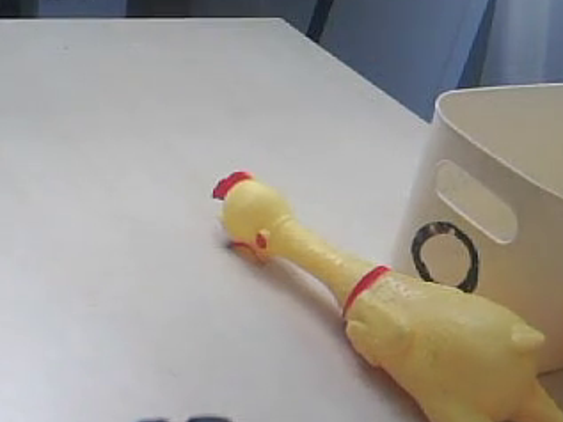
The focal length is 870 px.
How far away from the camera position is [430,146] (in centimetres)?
65.6

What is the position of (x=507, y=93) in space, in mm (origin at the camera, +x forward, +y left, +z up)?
(714, -174, 91)

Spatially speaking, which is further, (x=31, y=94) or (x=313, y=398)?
(x=31, y=94)

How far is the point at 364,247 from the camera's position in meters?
0.738

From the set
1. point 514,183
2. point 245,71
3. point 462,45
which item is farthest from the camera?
point 462,45

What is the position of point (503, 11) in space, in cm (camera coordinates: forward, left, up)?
(128.7, -30.6, 27.8)

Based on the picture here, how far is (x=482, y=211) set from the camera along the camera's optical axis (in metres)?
0.620

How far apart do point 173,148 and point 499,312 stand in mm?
363

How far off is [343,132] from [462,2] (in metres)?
0.553

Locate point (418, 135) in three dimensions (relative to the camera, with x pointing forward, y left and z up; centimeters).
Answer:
(95.7, -14.3, 7.9)

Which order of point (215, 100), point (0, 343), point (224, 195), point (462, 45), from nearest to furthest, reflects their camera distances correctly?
point (0, 343)
point (224, 195)
point (215, 100)
point (462, 45)

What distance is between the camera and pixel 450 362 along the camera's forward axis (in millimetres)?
543

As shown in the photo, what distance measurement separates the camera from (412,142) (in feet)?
3.089

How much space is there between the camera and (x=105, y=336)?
1.851 feet

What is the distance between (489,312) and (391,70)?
3.440ft

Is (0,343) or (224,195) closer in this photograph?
(0,343)

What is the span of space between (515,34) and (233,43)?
0.422 m

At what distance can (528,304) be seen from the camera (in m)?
0.606

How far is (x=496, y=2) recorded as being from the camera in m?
1.306

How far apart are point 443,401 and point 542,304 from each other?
0.107 m

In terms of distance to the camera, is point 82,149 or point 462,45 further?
point 462,45

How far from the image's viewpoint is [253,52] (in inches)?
41.99

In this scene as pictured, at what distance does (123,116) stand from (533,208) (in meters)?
0.419
